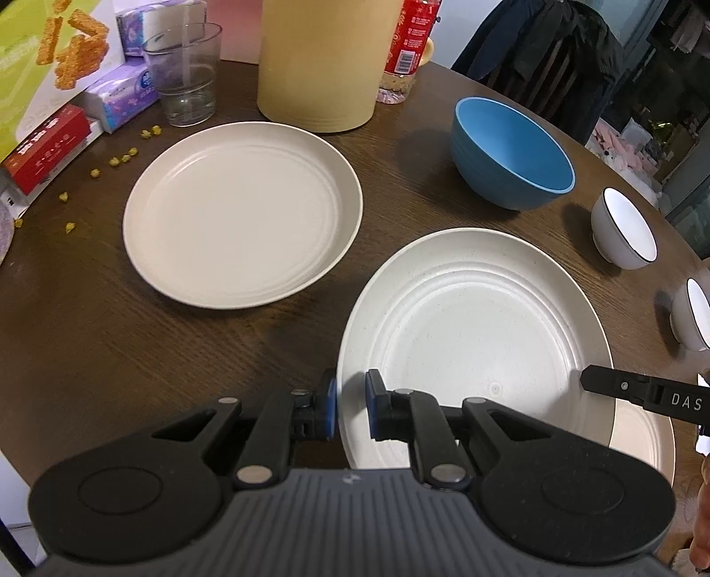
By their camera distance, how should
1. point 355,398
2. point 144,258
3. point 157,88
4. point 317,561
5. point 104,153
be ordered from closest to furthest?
point 317,561
point 355,398
point 144,258
point 157,88
point 104,153

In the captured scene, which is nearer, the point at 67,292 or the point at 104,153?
the point at 67,292

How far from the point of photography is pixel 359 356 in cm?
16.2

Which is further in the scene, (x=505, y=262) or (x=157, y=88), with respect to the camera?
(x=157, y=88)

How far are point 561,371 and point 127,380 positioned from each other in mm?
305

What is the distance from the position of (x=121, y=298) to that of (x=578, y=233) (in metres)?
0.506

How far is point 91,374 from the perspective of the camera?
0.189m

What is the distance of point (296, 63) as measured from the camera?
259 millimetres

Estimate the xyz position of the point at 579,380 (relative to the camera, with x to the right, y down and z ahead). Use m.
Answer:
(0.156, 0.058, 0.184)

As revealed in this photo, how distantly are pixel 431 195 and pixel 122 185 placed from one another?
31.8cm

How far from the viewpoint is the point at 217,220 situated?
10.08 inches

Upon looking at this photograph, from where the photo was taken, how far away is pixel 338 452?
200 mm

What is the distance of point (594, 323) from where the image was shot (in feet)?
0.602

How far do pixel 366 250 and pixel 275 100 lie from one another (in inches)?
7.71

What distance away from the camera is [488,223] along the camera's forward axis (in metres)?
0.322

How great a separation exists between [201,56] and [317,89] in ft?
0.412

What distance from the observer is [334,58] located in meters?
0.255

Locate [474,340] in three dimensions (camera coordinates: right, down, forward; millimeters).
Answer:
(73, 26, 189)

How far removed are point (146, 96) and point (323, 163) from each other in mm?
264

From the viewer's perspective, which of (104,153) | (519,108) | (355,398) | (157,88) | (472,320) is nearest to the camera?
(355,398)

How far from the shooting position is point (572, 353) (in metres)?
0.191

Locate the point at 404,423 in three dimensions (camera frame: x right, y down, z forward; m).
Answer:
(0.017, 0.042, 0.104)

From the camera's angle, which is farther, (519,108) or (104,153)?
(519,108)
